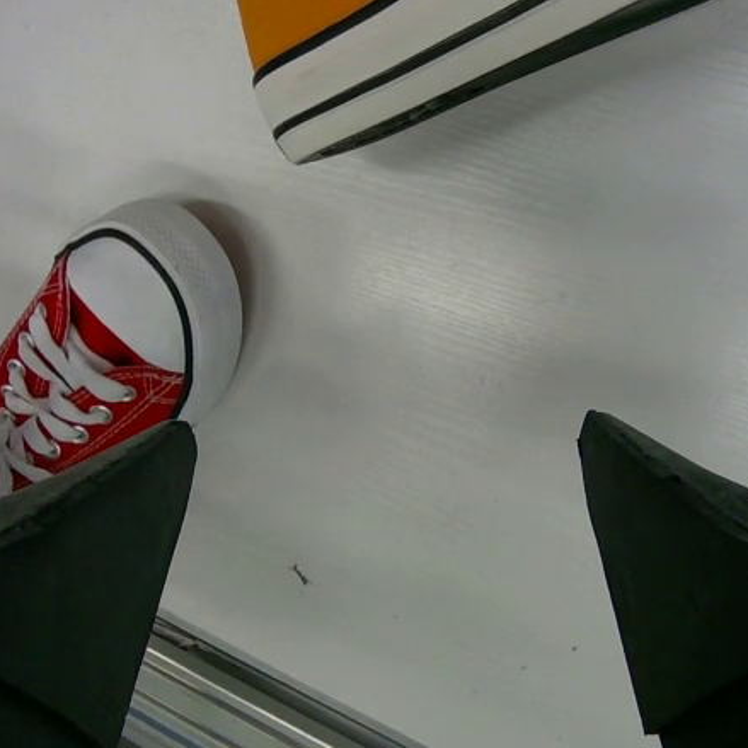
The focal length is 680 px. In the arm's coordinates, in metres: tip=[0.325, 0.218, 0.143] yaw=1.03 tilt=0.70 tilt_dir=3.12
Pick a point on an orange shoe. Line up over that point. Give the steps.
Orange shoe: at (377, 28)
Spot straight below the gripper: (514, 316)
Error right in the image ≈ -0.018 m
Error up in the image ≈ 0.088 m
Image right, in the arm's axes = (cos(yaw), sin(yaw)) = (cos(1.03), sin(1.03)) = (0.515, 0.857)
Image up, in the arm's axes = (-sin(yaw), cos(yaw)) = (-0.857, 0.515)
Move = error right * image right + error up * image up = -0.018 * (0.515, 0.857) + 0.088 * (-0.857, 0.515) = (-0.085, 0.030) m
New position = tip + move = (0.325, 0.218) + (-0.085, 0.030) = (0.240, 0.248) m
Distance to move = sqrt((-0.085)^2 + 0.030^2) = 0.090 m
Lined up already (within 0.02 m)? 0.090 >= 0.02, so no
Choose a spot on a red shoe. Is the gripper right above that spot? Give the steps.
Red shoe: at (123, 346)
Spot straight below the gripper: (514, 316)
Error right in the image ≈ -0.147 m
Error up in the image ≈ -0.014 m
Image right, in the arm's axes = (cos(yaw), sin(yaw)) = (cos(1.03), sin(1.03)) = (0.515, 0.857)
Image up, in the arm's axes = (-sin(yaw), cos(yaw)) = (-0.857, 0.515)
Move = error right * image right + error up * image up = -0.147 * (0.515, 0.857) + (-0.014) * (-0.857, 0.515) = (-0.064, -0.133) m
New position = tip + move = (0.325, 0.218) + (-0.064, -0.133) = (0.261, 0.085) m
Distance to move = sqrt((-0.064)^2 + (-0.133)^2) = 0.148 m
Lined up (within 0.02 m)? 0.148 >= 0.02, so no
